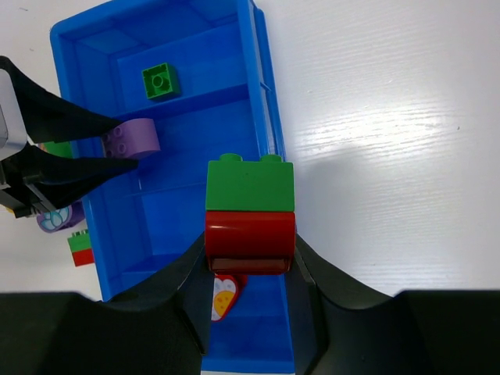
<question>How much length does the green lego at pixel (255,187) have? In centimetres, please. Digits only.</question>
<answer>3.1</answer>
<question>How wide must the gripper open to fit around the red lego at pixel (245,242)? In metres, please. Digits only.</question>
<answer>0.031</answer>
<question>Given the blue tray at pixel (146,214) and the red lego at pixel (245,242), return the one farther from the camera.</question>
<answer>blue tray</answer>
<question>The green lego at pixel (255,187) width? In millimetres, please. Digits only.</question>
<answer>18</answer>
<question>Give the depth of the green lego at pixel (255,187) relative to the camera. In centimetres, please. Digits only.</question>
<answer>11.0</answer>
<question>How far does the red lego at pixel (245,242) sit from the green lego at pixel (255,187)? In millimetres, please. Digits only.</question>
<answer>20</answer>
